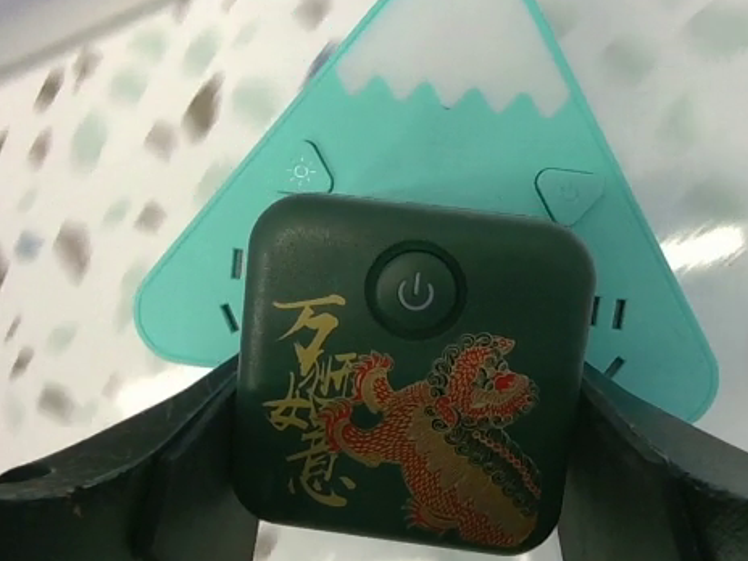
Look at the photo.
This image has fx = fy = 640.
<question>how wide would u say the square gadget seen at column 415, row 371 is
Round it.</question>
<answer>Approx. 5cm.</answer>
<question>How far away from the viewer does the square gadget seen at column 415, row 371 sit? Round it.</question>
<answer>Approx. 10cm.</answer>
